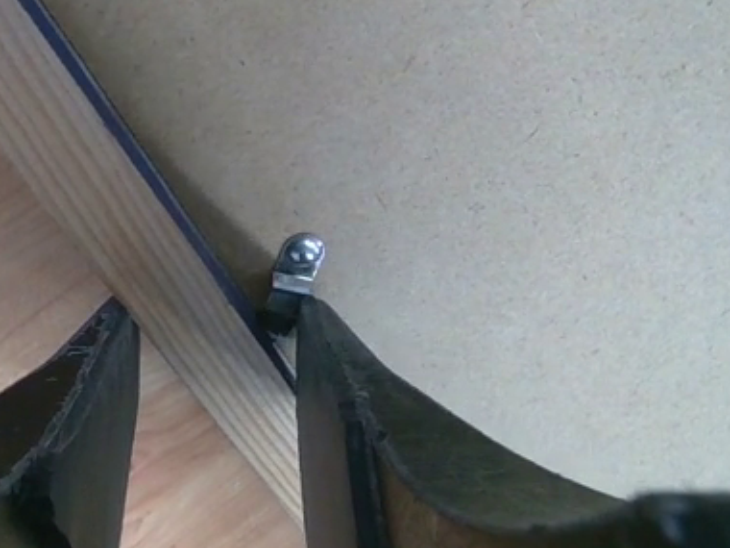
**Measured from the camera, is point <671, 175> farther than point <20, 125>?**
yes

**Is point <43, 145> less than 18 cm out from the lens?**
yes

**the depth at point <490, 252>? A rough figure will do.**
17 cm

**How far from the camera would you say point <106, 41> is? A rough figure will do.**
12 cm

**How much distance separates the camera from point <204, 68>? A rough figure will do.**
13 cm

